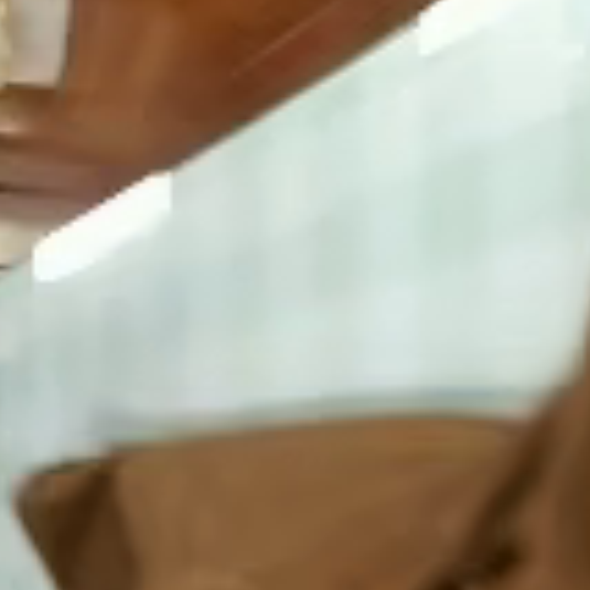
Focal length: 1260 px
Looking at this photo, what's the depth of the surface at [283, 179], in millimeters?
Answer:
563 millimeters
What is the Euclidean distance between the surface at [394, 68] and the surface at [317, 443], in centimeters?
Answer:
15.1 centimeters
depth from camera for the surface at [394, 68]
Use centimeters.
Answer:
50.5 centimeters
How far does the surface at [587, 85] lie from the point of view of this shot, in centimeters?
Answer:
42.0 centimeters
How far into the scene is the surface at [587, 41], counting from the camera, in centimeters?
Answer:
42.1 centimeters
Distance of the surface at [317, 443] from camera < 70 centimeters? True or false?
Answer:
True
